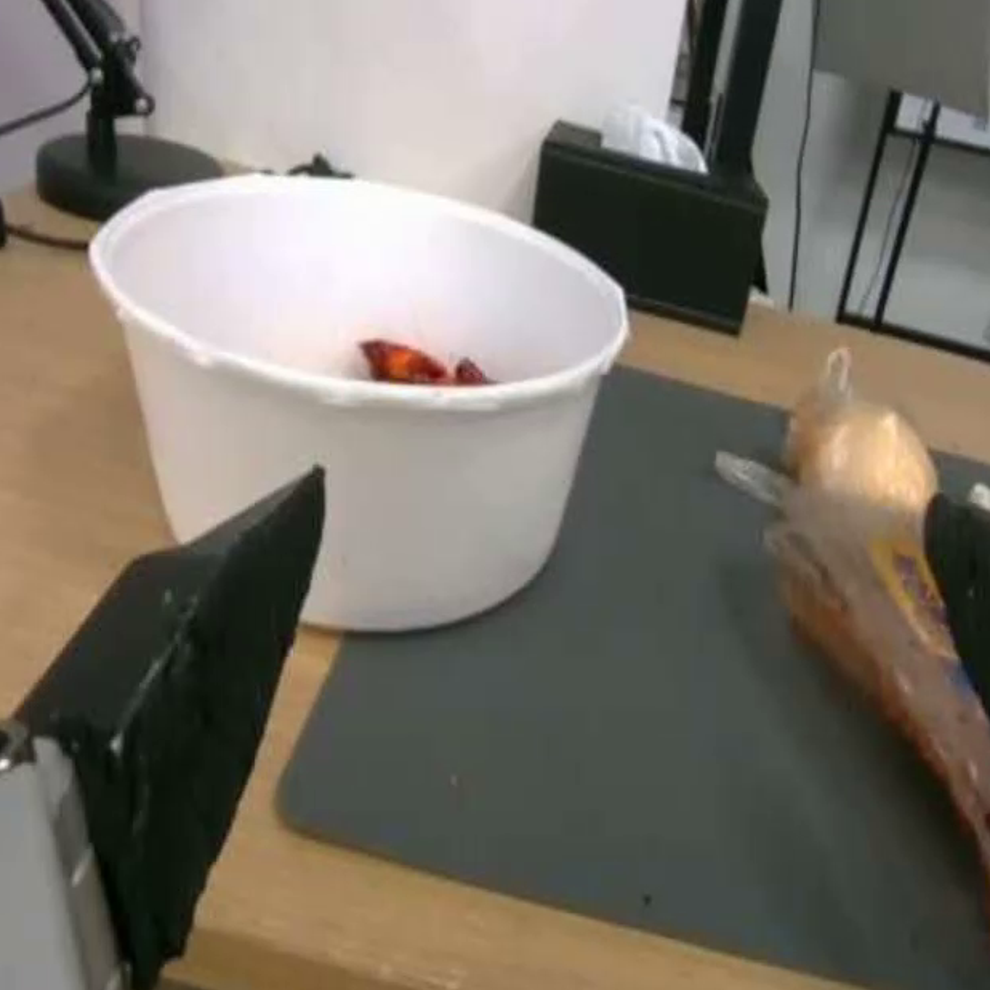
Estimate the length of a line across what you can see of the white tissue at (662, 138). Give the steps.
Physical size ≈ 9.0 cm
Edges: (604, 122), (699, 149)
Apparent size = √((699 − 604)² + (149 − 122)²) = 99 px
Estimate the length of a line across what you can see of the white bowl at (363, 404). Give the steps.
Physical size ≈ 17.8 cm
Edges: (118, 318), (572, 477)
Apparent size = √((572 − 118)² + (477 − 318)²) = 481 px
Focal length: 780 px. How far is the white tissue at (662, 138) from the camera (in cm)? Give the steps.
Distance = focal length × physical size ÷ apparent size = 780 × 9.0 ÷ 99 = 70.9 cm
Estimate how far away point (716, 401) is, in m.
0.576
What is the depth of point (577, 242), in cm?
68.8
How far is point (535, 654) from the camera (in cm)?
32.9
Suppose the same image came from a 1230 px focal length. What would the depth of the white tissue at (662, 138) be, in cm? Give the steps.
Distance = focal length × physical size ÷ apparent size = 1230 × 9.0 ÷ 99 = 111.8 cm
